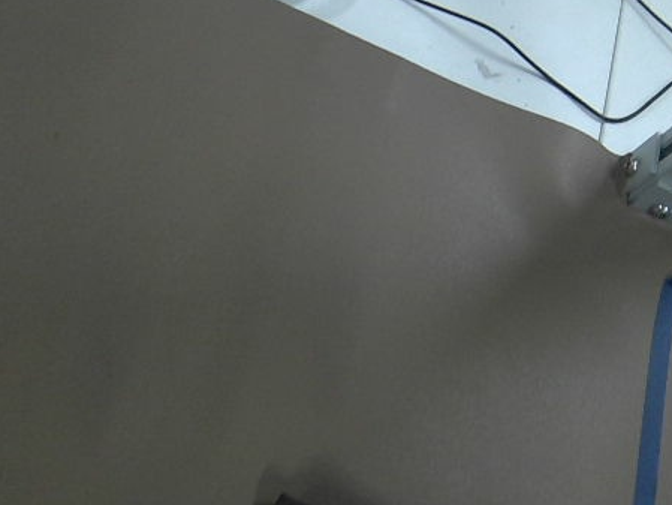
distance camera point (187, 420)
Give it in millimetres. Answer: Roughly 252mm
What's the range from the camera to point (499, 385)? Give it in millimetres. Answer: Roughly 289mm
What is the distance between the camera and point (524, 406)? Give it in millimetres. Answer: Roughly 288mm
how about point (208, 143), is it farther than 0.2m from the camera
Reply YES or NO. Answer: YES
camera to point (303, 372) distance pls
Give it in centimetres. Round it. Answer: Roughly 27cm
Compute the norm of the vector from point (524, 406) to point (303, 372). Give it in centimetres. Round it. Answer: Roughly 9cm
